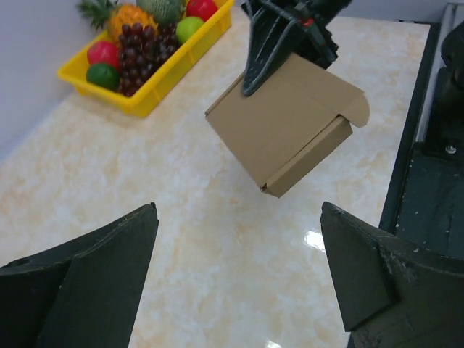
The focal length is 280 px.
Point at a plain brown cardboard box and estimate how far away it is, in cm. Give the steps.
Pixel: (279, 130)
Edge pixels: (236, 156), (333, 74)
Size in pixels = sqrt((333 - 236)^2 + (156 - 74)^2) = 127 px
Physical size: about 10.6 cm
Distance from the camera = focal length * physical size / size in pixels = 280 * 10.6 / 127 = 23.4 cm
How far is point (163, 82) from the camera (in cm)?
57.3
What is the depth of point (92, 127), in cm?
59.2
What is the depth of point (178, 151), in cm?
51.8
